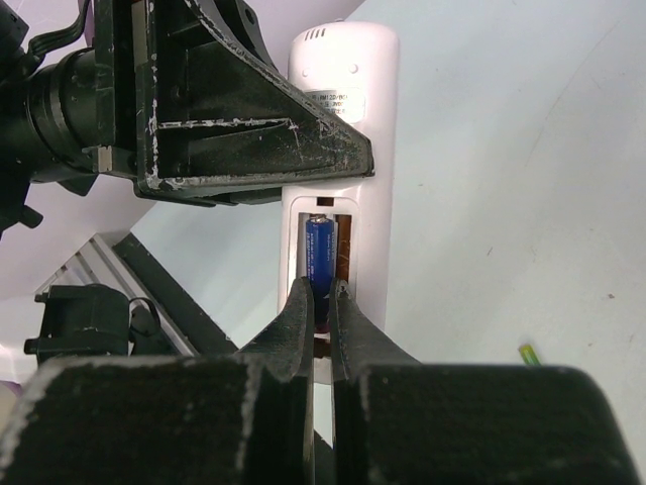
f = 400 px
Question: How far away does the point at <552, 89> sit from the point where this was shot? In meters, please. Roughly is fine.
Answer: around 0.46 meters

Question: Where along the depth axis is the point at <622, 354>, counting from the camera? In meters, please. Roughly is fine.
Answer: around 0.30 meters

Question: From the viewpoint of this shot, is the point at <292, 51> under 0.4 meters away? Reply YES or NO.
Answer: YES

